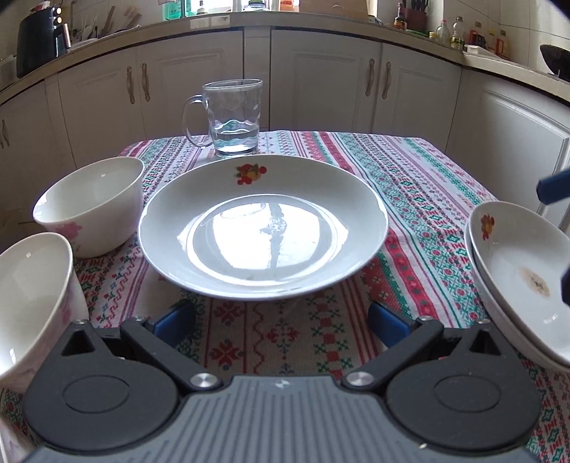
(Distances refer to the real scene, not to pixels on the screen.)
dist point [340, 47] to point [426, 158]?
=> 61.4cm
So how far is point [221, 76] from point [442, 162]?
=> 73.0cm
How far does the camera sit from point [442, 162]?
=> 35.6cm
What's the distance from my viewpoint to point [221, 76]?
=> 74.3cm
